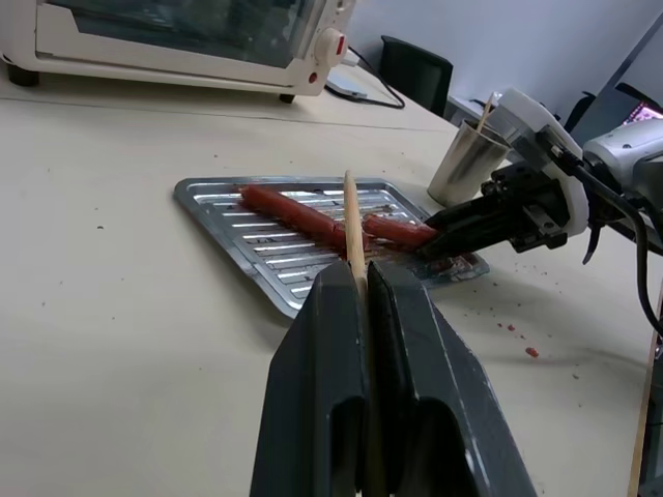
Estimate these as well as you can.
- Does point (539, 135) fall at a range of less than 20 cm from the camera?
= no
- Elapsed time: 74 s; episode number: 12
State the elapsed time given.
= 74 s
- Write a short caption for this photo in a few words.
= Robot grippers preparing food on a table
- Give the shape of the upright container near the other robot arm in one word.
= Cylindrical
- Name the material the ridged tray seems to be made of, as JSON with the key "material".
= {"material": "metal"}
